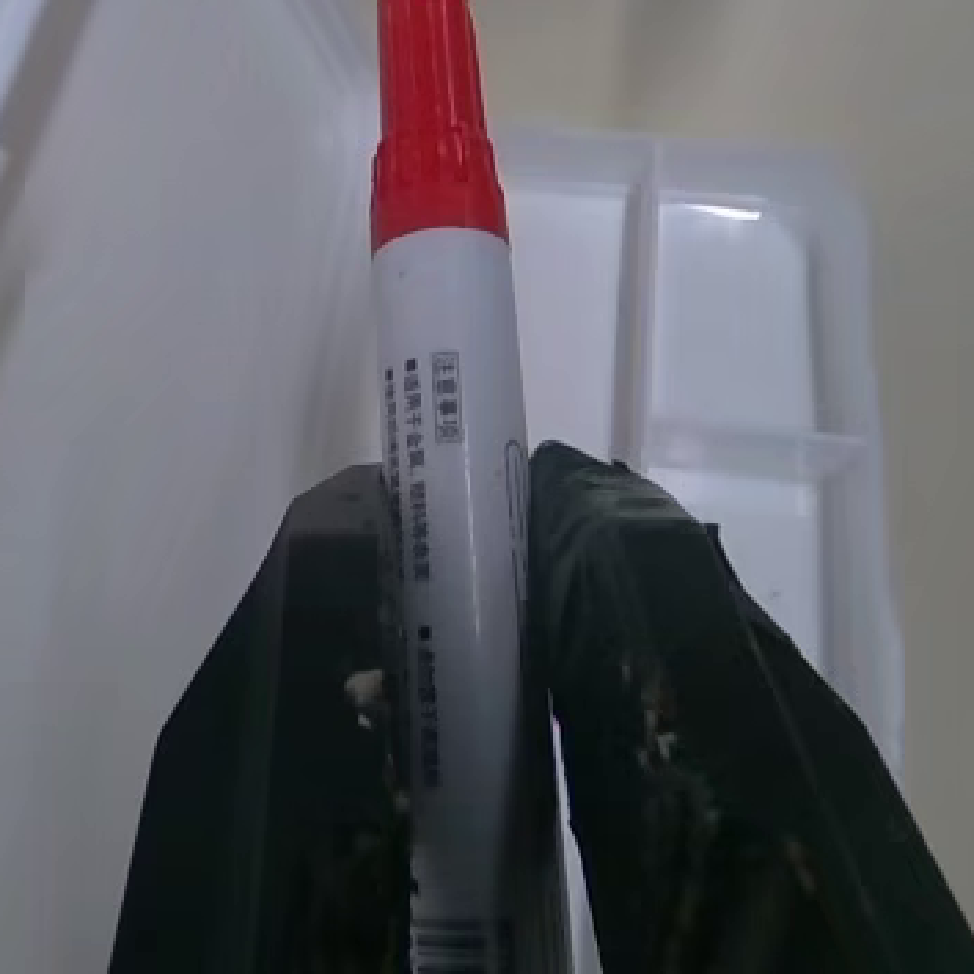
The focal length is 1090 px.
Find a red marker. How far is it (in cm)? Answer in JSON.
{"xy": [491, 898], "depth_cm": 7.8}
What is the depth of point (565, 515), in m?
0.085
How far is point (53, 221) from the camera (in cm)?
12.0
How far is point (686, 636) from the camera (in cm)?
6.7
